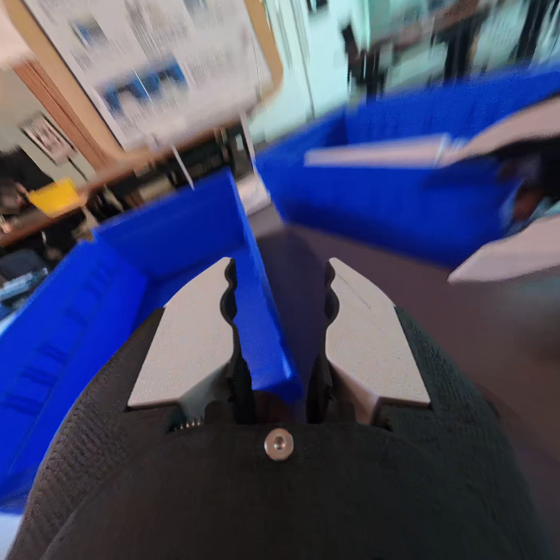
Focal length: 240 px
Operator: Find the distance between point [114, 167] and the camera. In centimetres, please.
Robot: around 164.2 centimeters
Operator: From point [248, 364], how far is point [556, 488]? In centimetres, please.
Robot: around 19.3 centimeters
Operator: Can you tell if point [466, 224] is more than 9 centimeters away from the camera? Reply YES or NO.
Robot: YES
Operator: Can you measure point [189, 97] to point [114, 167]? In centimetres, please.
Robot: around 165.6 centimeters
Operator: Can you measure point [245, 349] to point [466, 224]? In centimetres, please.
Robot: around 21.4 centimeters
